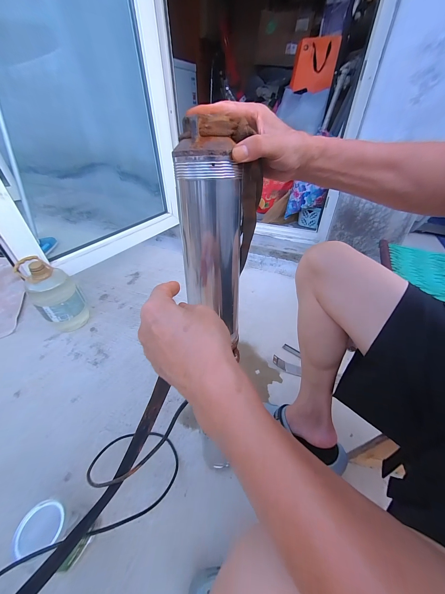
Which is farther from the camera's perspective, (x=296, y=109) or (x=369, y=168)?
(x=296, y=109)

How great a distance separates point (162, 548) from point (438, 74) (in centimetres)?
144.6

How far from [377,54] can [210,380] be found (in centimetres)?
116.6

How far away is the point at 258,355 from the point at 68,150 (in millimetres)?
1543

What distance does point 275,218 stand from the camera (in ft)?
4.284

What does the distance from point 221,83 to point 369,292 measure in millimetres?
2717

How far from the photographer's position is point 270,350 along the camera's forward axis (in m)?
0.843

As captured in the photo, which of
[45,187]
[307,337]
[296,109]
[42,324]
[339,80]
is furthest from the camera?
[45,187]

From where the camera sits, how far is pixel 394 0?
683 millimetres

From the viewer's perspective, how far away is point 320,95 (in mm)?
1241

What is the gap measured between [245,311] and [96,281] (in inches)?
29.92

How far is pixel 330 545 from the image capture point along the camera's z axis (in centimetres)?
11.3

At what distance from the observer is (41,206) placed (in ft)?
5.215

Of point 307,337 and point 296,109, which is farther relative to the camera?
point 296,109

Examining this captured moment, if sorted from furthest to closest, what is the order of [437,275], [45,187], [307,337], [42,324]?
[45,187] > [42,324] > [437,275] > [307,337]

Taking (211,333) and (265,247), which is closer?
(211,333)

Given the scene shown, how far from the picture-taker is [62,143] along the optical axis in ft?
4.266

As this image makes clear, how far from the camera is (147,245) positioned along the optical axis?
138.7 cm

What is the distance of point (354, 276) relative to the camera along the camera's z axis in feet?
1.281

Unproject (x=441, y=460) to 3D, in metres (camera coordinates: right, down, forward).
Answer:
(0.302, 0.226, 0.313)

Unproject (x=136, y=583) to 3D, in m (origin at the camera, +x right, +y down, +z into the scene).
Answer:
(-0.178, 0.595, 0.472)

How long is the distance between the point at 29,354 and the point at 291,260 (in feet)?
3.885

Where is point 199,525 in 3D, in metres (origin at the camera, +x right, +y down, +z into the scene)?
(-0.057, 0.564, 0.562)
